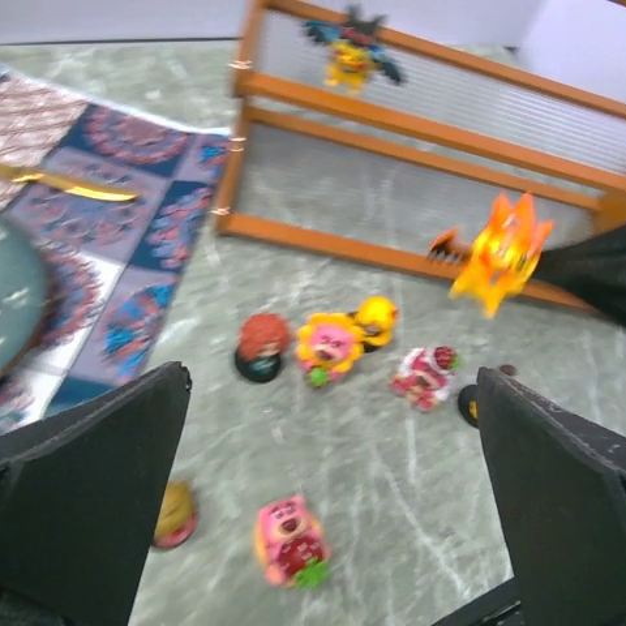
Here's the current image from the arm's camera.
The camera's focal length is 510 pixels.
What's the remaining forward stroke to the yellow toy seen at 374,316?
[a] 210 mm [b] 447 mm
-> [a] 210 mm
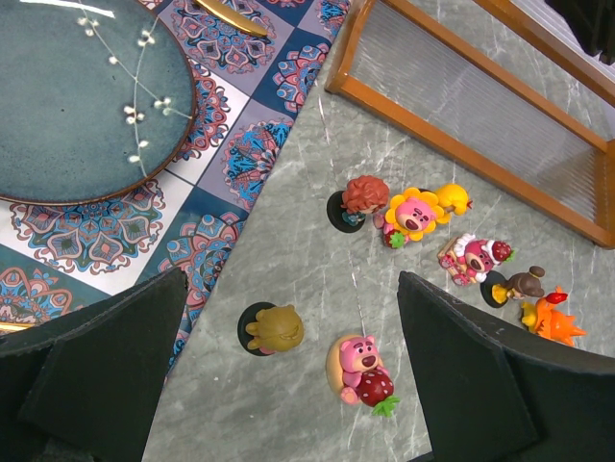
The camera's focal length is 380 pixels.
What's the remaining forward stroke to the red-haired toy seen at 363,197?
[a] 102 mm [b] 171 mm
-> [b] 171 mm
